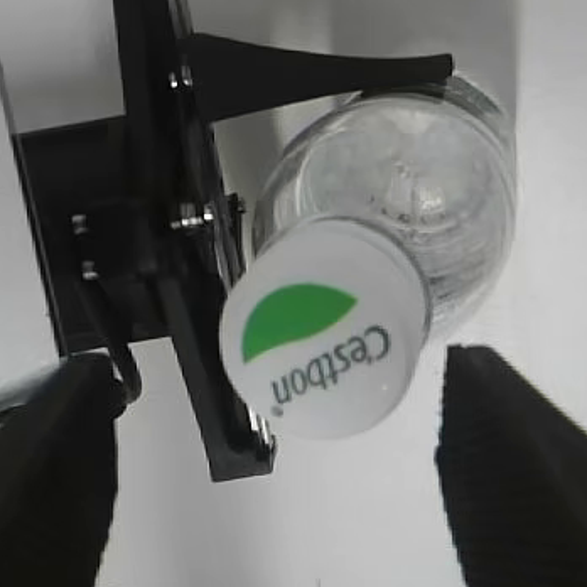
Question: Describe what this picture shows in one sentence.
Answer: A clear bottle with a white Cestbon cap stands on a pale surface beside a black bracket-like frame with metal screws, with two dark gripper fingers at the bottom corners.

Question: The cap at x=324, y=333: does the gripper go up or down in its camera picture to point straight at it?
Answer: up

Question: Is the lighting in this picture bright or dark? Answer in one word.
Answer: Bright

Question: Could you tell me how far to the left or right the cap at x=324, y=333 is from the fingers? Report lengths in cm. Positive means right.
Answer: 0.6

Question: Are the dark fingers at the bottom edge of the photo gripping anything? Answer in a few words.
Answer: No, nothing between them

